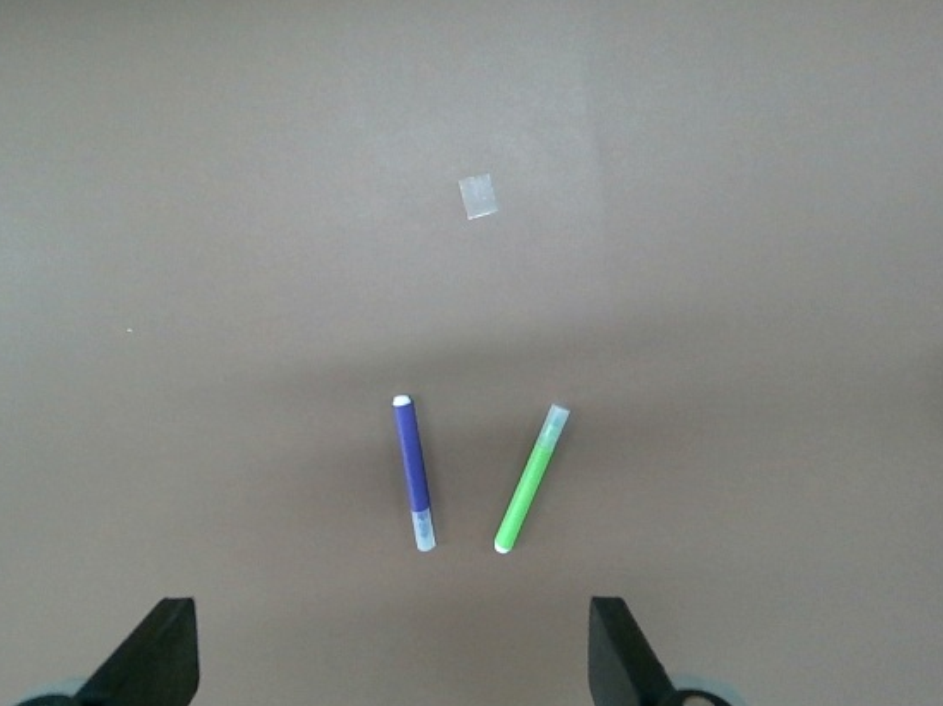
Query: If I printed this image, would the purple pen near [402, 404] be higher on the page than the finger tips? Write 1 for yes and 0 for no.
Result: 1.
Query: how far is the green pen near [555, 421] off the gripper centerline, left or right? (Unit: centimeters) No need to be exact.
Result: Right by 10 cm.
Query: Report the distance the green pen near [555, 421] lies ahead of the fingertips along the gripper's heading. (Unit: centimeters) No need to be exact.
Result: ~37 cm.
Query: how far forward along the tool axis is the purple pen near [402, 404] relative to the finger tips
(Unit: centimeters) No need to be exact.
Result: ~38 cm.
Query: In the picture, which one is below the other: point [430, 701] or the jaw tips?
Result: Point [430, 701].
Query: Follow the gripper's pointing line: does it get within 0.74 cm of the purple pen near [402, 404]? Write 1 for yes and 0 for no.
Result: 0
